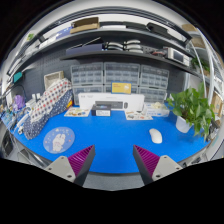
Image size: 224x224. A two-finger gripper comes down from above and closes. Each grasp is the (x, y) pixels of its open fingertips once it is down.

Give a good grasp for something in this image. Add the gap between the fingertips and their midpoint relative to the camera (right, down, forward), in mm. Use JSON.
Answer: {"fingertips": [[148, 137], [162, 139]], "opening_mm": 87, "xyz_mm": [244, 151, 430]}

